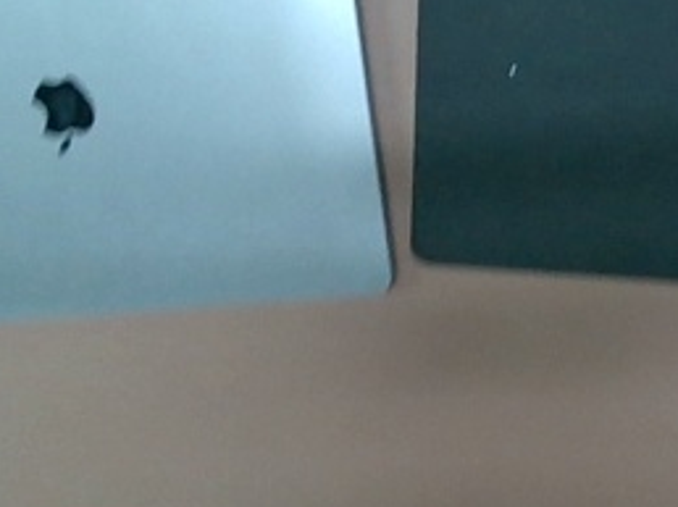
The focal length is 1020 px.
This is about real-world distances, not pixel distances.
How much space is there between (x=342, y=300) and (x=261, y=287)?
0.04m

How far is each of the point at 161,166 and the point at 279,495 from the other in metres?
0.20

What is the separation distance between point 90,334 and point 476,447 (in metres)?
0.22

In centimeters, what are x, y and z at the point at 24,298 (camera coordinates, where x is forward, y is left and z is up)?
(58.5, 16.4, -2.3)

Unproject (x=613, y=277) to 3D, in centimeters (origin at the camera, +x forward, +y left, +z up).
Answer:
(51.7, -14.3, -1.3)

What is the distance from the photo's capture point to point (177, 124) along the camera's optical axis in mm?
532

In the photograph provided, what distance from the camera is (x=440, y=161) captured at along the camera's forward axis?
519 mm

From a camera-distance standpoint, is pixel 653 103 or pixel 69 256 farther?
pixel 69 256

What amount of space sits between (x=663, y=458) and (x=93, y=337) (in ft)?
1.05

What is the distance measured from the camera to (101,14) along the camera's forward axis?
52.3 centimetres

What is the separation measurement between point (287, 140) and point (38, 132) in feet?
0.42

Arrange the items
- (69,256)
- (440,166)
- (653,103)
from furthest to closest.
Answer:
(69,256) → (440,166) → (653,103)

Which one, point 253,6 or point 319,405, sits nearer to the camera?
point 253,6

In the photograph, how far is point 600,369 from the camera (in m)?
0.53

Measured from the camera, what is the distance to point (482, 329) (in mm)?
542

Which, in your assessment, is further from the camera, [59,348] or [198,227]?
[59,348]

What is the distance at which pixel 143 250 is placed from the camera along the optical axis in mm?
560

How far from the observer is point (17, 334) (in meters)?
0.60

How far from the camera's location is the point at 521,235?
20.52 inches

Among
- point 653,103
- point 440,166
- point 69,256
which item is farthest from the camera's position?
point 69,256

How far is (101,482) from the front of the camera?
0.62 m

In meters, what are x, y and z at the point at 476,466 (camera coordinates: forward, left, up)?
(0.567, -0.077, -0.118)

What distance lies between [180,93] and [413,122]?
11.7 cm
